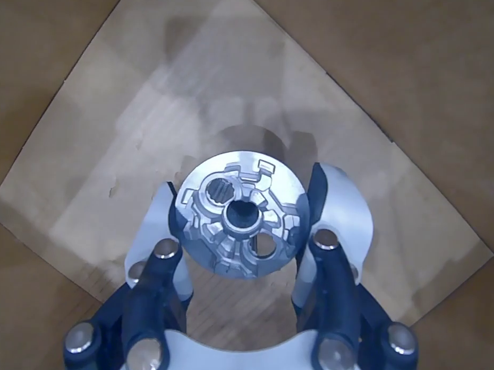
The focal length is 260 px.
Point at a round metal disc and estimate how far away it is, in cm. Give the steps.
Pixel: (241, 214)
Edge pixels: (195, 168), (289, 261)
Apparent size = sqrt((289 - 195)^2 + (261 - 168)^2) = 132 px
Real size ≈ 5.3 cm
Depth = focal length * real size / apparent size = 260 * 5.3 / 132 = 10.4 cm
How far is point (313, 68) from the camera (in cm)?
15.0
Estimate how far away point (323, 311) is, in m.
0.07
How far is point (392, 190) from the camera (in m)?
0.17
